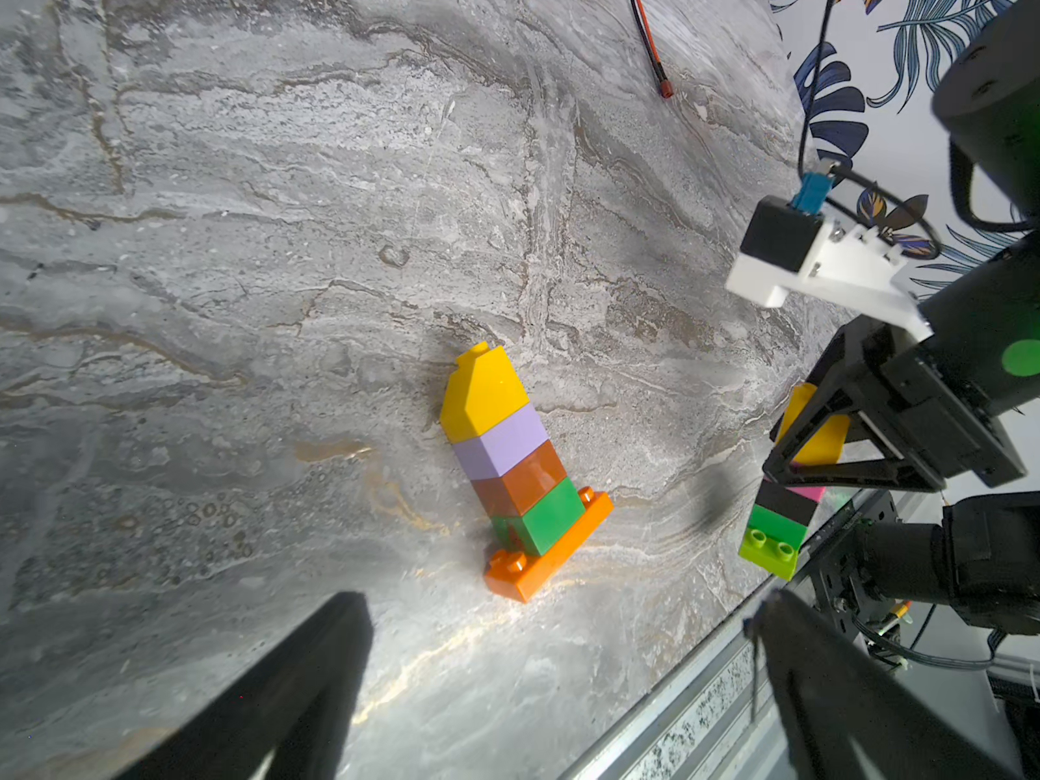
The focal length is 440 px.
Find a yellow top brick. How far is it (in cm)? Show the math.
Position in the image: (487, 396)
Edges: (442, 409), (514, 370)
Size in the image = sqrt((514 - 442)^2 + (409 - 370)^2) = 82 px
True size ≈ 3.8 cm
Distance from the camera = focal length * true size / size in the image = 440 * 3.8 / 82 = 20.4 cm
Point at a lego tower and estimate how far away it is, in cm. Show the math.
Position in the image: (543, 515)
Edges: (445, 396), (563, 562)
Size in the image = sqrt((563 - 445)^2 + (562 - 396)^2) = 204 px
True size ≈ 9.1 cm
Distance from the camera = focal length * true size / size in the image = 440 * 9.1 / 204 = 19.6 cm
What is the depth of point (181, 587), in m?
0.146
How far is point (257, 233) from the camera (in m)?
0.181
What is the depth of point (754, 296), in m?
0.238
